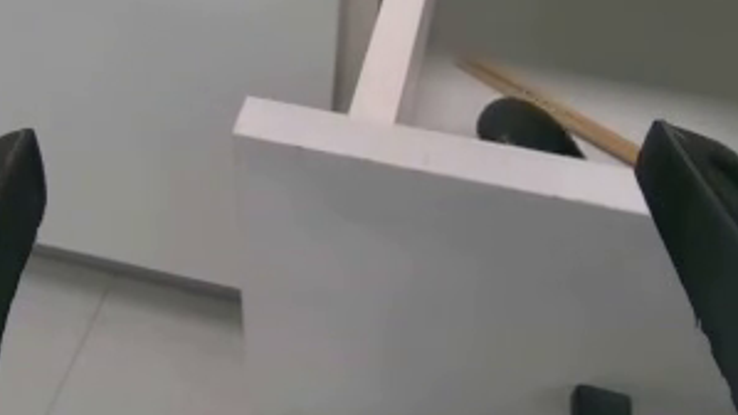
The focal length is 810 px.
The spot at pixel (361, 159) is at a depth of 24.5 cm.
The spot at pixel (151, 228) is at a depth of 68.9 cm.
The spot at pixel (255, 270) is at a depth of 30.8 cm.
